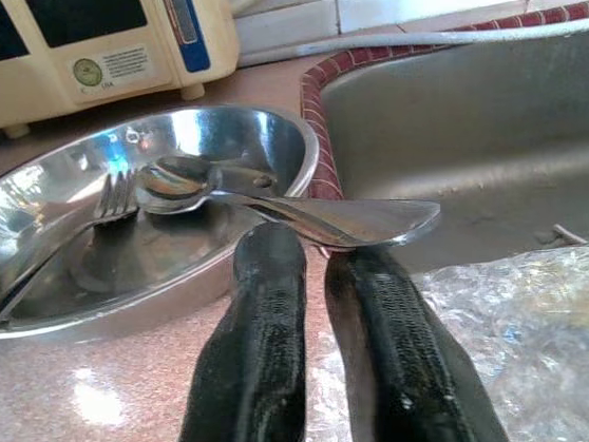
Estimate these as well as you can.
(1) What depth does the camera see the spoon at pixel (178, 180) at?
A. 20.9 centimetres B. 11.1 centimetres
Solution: A.
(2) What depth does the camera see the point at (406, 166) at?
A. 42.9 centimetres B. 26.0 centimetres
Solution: A.
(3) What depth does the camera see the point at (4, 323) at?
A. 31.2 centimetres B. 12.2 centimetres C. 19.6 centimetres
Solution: B.
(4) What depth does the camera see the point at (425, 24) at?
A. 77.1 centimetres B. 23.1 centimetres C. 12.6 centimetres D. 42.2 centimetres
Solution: D.
